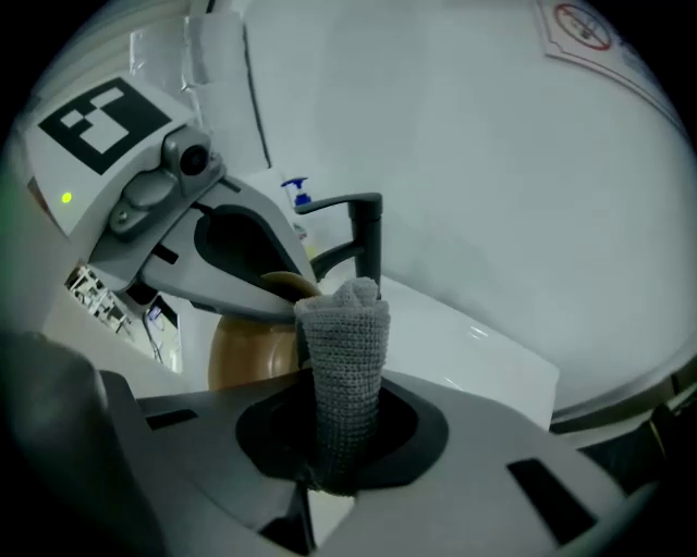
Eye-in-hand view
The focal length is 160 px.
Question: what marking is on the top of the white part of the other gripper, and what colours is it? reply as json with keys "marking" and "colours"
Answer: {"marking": "square fiducial marker", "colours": ["black", "white"]}

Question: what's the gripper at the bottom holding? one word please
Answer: cloth

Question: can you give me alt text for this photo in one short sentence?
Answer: a robot's wrist camera view of two grippers near a black tap and a white wall.

Question: Can you estimate how far the surface at (408,337) is from the grey cloth at (344,348)?
Answer: 20.2 cm

